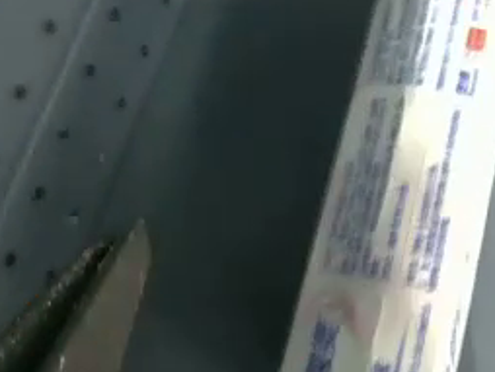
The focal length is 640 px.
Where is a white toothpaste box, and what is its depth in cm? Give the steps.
Location: (404, 213)
Endpoints: (335, 167), (488, 205)
Apparent span = √((488 − 335)² + (205 − 167)²) = 158 px
Physical span ≈ 4.1 cm
Distance from the camera = focal length × physical span / apparent span = 640 × 4.1 / 158 = 16.6 cm
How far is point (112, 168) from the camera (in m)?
0.241
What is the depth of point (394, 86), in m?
0.171
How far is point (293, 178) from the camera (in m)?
0.232
